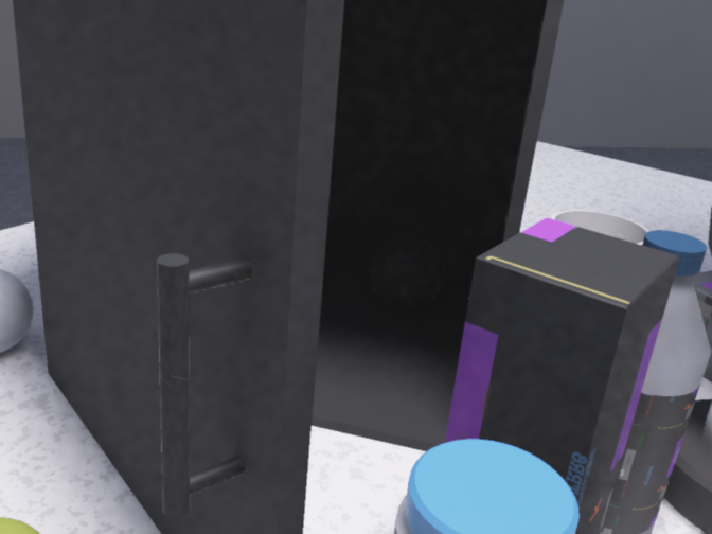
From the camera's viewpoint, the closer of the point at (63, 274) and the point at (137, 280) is the point at (137, 280).
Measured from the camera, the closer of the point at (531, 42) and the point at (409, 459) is the point at (409, 459).
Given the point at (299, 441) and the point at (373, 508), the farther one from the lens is the point at (373, 508).
